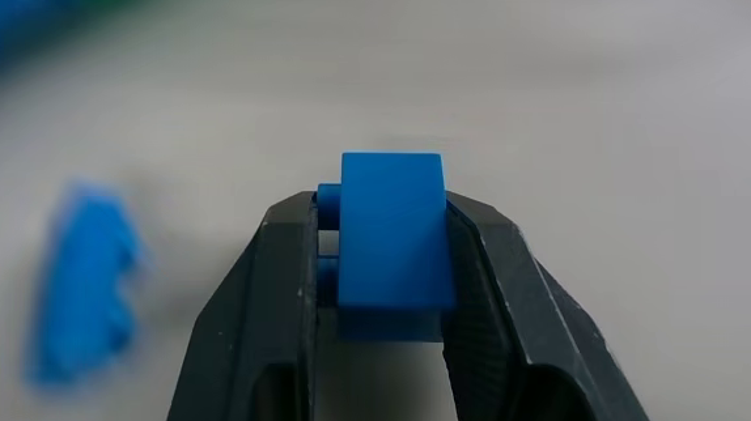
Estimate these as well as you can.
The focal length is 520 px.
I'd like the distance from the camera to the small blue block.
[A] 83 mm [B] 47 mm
A

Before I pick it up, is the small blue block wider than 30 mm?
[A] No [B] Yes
A

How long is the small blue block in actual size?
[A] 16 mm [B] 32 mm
B

